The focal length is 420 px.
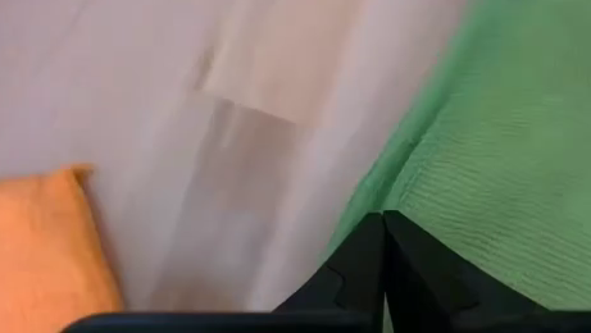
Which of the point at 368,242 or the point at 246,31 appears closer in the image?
the point at 368,242

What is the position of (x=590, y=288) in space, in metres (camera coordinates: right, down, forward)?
(0.082, 0.034, 0.108)

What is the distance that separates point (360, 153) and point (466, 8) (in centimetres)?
6.3

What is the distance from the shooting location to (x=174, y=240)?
0.400 ft

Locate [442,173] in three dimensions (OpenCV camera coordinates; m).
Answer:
(0.042, 0.002, 0.115)

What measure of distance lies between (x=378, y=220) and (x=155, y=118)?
0.246 feet

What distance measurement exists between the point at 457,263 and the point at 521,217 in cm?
5.4

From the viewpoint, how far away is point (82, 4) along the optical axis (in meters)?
0.139

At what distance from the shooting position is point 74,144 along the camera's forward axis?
129mm

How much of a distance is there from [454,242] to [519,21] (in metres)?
0.075

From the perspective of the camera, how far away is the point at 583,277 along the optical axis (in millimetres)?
108

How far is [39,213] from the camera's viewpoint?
0.398 feet

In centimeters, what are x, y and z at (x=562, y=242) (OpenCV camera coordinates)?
(7.6, 2.2, 11.0)

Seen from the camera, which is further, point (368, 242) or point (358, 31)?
point (358, 31)

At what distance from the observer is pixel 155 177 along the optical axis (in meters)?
0.126

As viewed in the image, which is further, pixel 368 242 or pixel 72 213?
pixel 72 213

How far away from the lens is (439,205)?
114mm

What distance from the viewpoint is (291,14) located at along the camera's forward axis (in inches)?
5.34

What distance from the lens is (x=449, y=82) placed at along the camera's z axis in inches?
4.88

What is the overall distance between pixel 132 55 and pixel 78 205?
4.8cm

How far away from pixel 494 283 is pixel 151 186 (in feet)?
0.317
